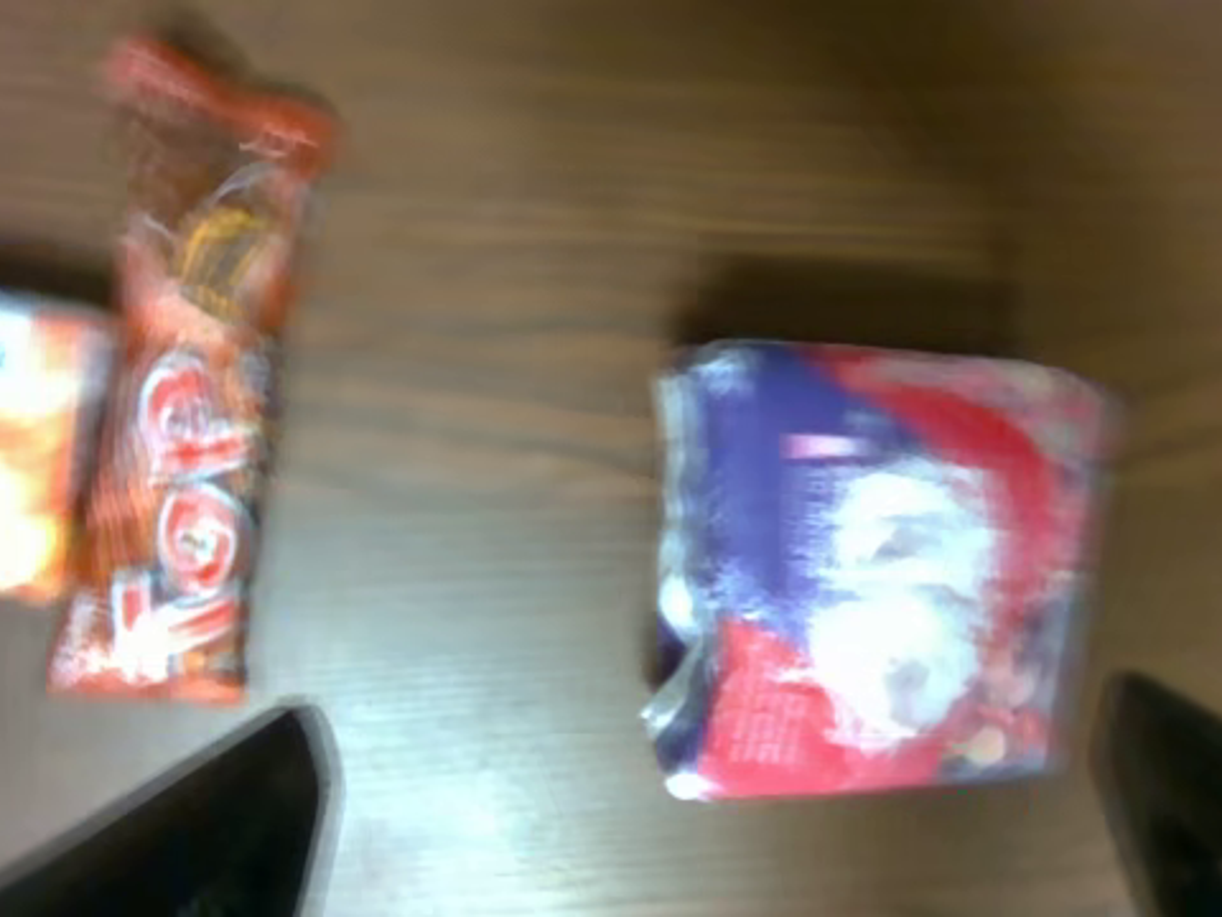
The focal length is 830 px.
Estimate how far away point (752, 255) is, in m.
0.264
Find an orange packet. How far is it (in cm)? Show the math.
Position in the image: (225, 141)
Endpoints: (162, 696), (222, 77)
Size in the image = sqrt((222 - 162)**2 + (696 - 77)**2) = 622 px
Actual size ~ 17.3 cm
Distance from the camera = focal length * actual size / size in the image = 830 * 17.3 / 622 = 23.1 cm
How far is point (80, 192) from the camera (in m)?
0.222
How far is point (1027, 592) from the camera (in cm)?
23.7
